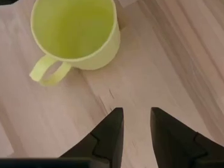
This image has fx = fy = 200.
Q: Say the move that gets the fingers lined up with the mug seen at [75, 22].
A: left by 73 mm, up by 31 mm
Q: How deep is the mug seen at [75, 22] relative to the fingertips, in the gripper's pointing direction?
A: 195 mm
